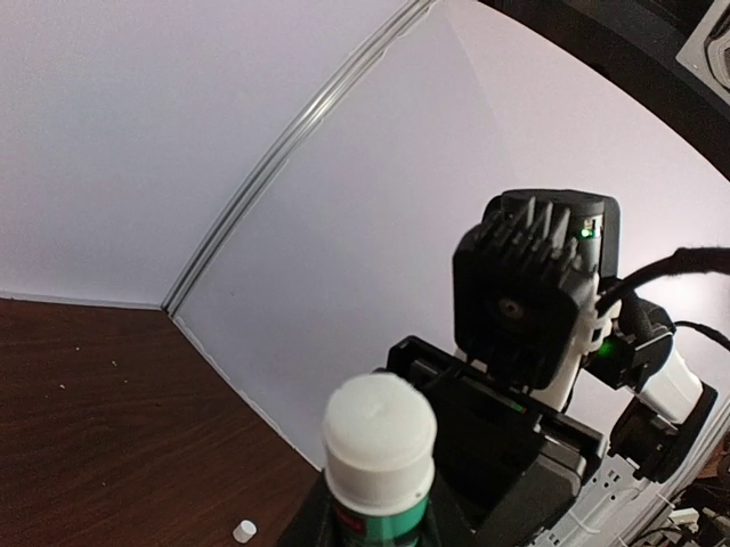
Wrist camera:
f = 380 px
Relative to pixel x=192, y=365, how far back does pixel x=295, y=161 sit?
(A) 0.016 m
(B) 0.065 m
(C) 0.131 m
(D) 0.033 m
C
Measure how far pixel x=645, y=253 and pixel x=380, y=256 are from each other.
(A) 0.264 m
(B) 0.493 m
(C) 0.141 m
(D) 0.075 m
B
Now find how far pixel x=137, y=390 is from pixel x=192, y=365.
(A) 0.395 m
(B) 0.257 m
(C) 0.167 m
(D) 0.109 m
C
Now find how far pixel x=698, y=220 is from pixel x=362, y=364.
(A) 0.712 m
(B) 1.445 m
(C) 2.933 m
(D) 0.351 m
A
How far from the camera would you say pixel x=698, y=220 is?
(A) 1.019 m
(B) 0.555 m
B
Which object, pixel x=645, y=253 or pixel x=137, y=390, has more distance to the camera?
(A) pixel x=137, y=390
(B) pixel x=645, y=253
B
